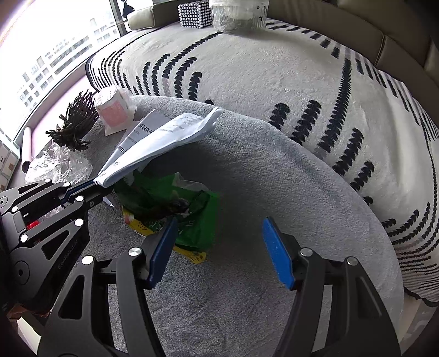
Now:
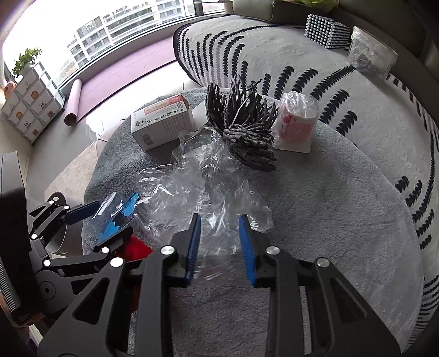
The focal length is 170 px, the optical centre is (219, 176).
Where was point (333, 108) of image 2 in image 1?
[179, 79]
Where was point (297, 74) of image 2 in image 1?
[153, 65]
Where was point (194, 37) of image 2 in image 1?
[96, 65]
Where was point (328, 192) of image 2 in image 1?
hidden
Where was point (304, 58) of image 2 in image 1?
[164, 48]
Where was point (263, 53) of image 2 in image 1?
[132, 60]
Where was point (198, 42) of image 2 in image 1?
[98, 68]
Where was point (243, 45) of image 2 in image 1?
[121, 60]
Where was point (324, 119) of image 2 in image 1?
[177, 91]
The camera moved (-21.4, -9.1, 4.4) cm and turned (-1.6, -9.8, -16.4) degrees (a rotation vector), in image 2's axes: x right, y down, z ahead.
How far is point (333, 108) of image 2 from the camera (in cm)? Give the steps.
Match in image 1: (179, 79)
Lens distortion: too large to triangulate
Estimated depth ≈ 28.5 cm
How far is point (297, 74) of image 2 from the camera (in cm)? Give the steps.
Match in image 1: (153, 65)
Lens distortion: too large to triangulate
Estimated depth ≈ 32.3 cm
